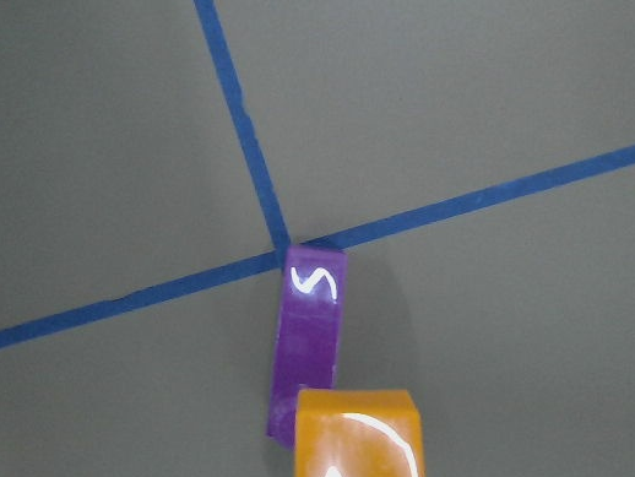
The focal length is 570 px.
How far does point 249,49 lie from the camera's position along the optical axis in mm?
302

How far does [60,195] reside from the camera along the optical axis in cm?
31.0

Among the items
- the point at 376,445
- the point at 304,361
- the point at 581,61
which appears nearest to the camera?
the point at 376,445

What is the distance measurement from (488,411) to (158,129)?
9.36 inches

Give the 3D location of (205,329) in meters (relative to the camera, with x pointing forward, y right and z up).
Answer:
(0.313, -0.062, -0.050)

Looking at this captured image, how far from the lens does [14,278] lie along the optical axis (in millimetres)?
313

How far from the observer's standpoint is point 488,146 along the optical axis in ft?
0.99

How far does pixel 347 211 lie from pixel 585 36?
15.4cm

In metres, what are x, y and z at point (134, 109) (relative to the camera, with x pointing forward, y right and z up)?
(0.305, -0.099, 0.070)

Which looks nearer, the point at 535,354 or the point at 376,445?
the point at 376,445

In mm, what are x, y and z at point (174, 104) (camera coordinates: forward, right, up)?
(305, -77, 72)

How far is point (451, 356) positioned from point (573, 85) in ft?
0.52

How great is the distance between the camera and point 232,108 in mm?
305

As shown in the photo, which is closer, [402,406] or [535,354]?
[402,406]

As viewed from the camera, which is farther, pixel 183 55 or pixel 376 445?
pixel 183 55

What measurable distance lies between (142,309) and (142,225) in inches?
1.85

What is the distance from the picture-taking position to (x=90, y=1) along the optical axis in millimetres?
301

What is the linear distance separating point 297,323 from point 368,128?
11.0 cm

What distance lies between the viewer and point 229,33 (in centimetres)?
30.2

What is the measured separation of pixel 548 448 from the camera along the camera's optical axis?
1.032 ft

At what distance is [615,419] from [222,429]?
218mm

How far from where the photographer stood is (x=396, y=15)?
0.30 m

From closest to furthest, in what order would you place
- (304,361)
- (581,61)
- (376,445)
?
1. (376,445)
2. (304,361)
3. (581,61)
